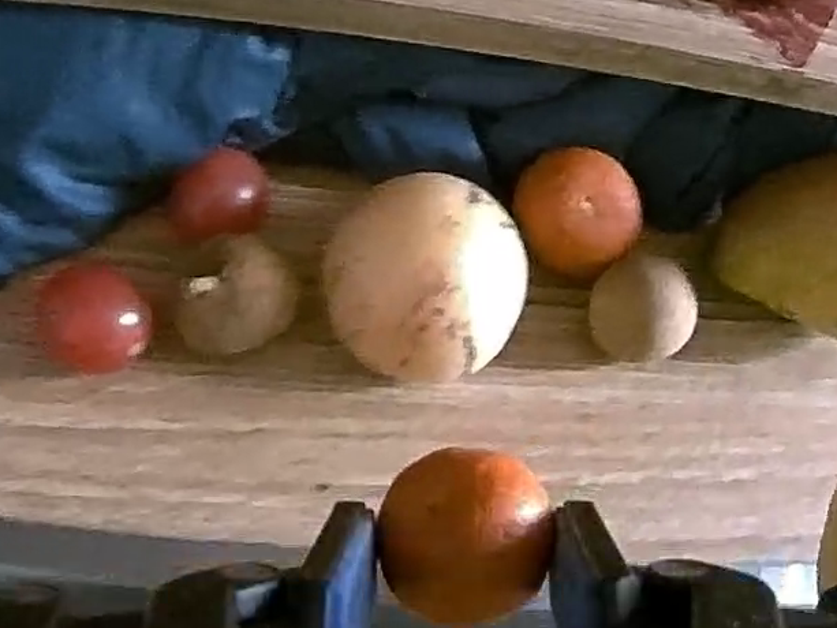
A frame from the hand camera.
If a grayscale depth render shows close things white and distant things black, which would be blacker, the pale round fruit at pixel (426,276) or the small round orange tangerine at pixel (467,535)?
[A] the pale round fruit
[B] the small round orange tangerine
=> [A] the pale round fruit
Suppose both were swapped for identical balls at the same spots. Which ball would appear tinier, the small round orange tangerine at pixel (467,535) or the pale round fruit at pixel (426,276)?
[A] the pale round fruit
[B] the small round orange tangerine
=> [A] the pale round fruit
